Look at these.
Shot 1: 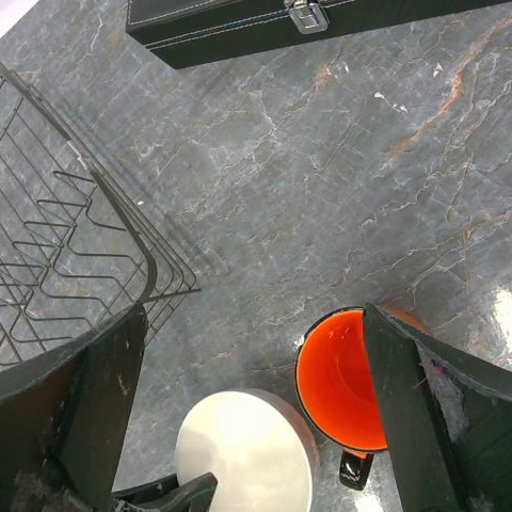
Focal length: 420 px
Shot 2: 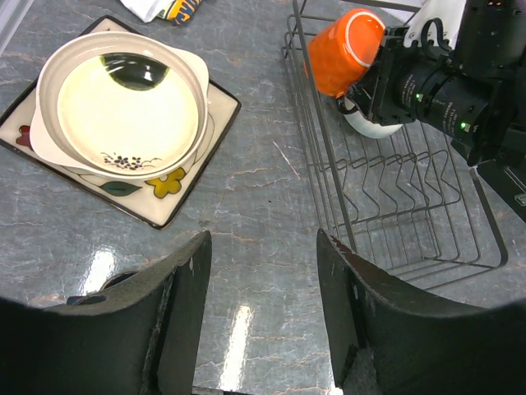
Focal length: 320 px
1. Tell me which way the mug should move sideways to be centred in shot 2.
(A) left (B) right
A
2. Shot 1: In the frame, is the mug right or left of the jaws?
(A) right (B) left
A
